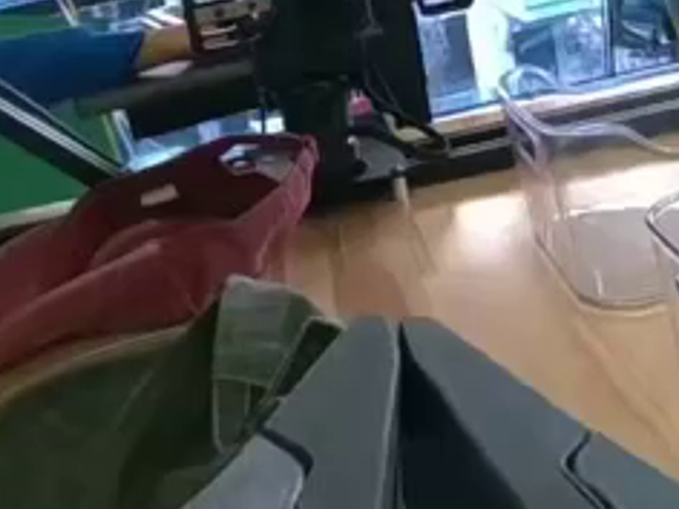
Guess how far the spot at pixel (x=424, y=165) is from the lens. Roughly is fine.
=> The z-distance from the camera to the spot at pixel (x=424, y=165) is 30 inches.
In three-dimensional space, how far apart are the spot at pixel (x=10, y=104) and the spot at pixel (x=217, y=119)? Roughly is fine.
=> As the crow flies, the spot at pixel (x=10, y=104) to the spot at pixel (x=217, y=119) is 14 inches.
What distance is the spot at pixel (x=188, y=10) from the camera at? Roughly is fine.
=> The estimated depth of the spot at pixel (x=188, y=10) from the camera is 23 inches.
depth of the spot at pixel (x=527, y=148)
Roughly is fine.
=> The range from the camera to the spot at pixel (x=527, y=148) is 30 inches.
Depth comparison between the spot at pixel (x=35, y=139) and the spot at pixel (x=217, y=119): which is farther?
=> Given the spot at pixel (x=35, y=139) and the spot at pixel (x=217, y=119), the farther one from the lens is the spot at pixel (x=217, y=119).
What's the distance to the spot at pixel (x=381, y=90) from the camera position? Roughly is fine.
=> From the lens, the spot at pixel (x=381, y=90) is about 31 inches away.
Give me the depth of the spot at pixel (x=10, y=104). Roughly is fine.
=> The spot at pixel (x=10, y=104) sits 31 inches from the camera.
